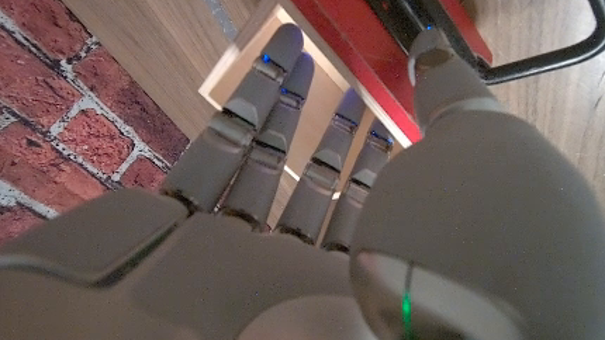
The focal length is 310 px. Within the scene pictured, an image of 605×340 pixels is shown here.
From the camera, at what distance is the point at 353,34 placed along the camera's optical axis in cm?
11.4

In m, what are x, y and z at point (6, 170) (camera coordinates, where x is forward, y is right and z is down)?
(0.404, -0.344, -0.001)

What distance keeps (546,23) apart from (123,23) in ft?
1.34

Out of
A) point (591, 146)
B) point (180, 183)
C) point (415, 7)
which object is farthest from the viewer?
point (591, 146)

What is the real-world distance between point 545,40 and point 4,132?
53.3 cm

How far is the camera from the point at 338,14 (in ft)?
0.37

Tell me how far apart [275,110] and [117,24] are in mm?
361

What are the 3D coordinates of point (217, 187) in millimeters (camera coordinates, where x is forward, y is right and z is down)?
(101, -26, 5)

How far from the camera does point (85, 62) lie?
1.429ft

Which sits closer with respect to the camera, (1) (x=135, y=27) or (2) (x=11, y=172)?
(1) (x=135, y=27)

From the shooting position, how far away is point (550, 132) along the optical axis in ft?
0.64

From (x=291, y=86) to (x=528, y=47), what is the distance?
14.3cm

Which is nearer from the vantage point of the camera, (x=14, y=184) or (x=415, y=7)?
(x=415, y=7)

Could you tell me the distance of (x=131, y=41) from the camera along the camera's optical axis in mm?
395

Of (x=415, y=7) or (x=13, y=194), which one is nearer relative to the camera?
(x=415, y=7)

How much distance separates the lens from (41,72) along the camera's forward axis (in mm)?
407

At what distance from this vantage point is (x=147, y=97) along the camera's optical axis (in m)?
0.50

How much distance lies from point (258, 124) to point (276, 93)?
0.045 ft

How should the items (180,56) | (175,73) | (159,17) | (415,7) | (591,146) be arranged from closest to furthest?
(415,7)
(591,146)
(159,17)
(180,56)
(175,73)

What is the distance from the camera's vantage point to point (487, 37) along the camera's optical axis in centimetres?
17.2

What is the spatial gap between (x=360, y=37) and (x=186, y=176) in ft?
0.25

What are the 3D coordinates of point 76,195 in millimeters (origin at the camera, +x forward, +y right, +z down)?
(459, -303, 31)

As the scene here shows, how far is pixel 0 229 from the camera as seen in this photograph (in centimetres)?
40.7
